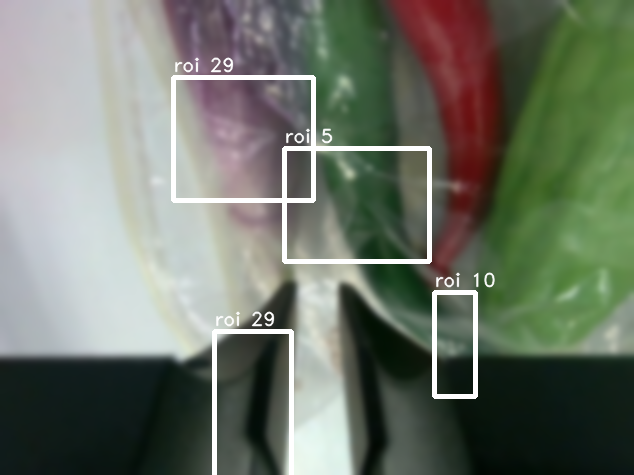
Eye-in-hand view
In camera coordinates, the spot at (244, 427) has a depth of 6.4 cm.
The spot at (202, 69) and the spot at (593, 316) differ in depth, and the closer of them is the spot at (593, 316).
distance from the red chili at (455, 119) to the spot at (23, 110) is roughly 24.5 cm
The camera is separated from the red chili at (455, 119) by 11.8 cm.
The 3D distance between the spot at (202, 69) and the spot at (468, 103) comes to 8.8 cm.
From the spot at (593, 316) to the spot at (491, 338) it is 3.4 cm.
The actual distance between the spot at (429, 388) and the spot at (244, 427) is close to 3.6 cm.
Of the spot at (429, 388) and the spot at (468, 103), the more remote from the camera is the spot at (468, 103).
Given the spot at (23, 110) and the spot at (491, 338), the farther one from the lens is the spot at (23, 110).
